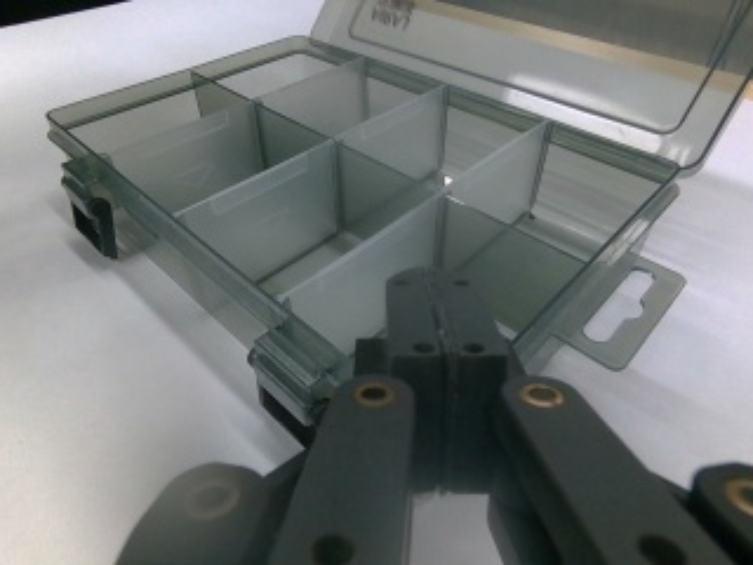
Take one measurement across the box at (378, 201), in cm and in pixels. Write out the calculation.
True size ≈ 21.2 cm
Edge pixels: (105, 253), (714, 138)
Size in the image = √((714 − 105)² + (253 − 138)²) = 620 px
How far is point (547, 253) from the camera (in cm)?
13.7
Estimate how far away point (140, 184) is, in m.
0.187
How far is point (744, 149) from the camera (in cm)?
25.8
